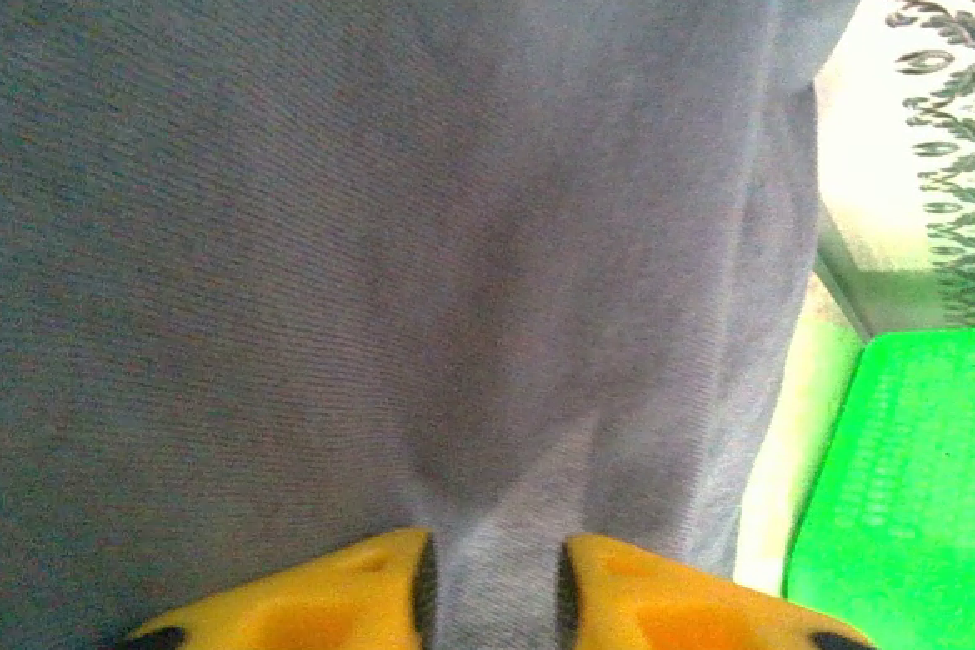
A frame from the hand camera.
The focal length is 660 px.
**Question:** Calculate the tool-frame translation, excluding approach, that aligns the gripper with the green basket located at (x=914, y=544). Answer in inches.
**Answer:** right 7.1 and down 5.3

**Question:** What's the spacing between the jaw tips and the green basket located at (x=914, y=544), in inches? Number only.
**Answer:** 10.4

